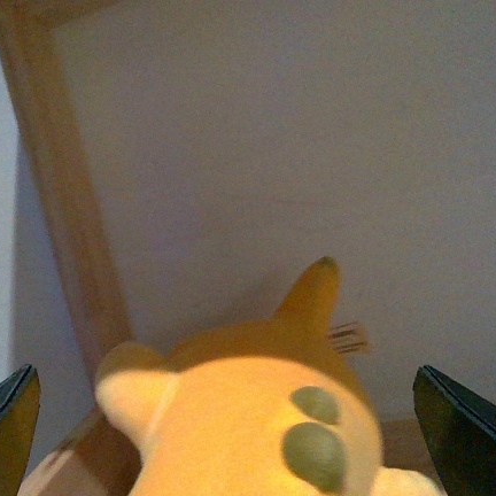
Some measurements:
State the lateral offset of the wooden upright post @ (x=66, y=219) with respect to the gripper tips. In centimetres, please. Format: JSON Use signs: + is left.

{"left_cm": 10.0}

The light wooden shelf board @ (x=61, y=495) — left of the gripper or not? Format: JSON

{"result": true}

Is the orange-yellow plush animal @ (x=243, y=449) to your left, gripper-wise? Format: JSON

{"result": false}

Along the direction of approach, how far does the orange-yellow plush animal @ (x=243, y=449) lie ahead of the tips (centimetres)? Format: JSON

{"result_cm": 2.6}

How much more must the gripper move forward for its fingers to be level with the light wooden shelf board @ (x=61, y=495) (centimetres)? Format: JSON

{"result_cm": 8.4}

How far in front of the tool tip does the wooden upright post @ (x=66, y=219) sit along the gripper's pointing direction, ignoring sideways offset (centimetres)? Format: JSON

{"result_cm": 24.7}

